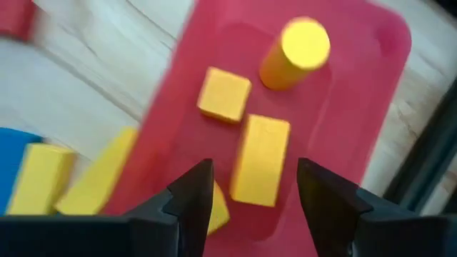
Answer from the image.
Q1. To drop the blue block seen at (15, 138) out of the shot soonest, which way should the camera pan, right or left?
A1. right

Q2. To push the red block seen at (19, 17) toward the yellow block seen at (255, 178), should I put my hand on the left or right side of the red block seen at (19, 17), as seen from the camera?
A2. left

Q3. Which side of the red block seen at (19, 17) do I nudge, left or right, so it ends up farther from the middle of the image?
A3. right

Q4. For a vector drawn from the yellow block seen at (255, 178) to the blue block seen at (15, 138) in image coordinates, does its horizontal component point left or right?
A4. left

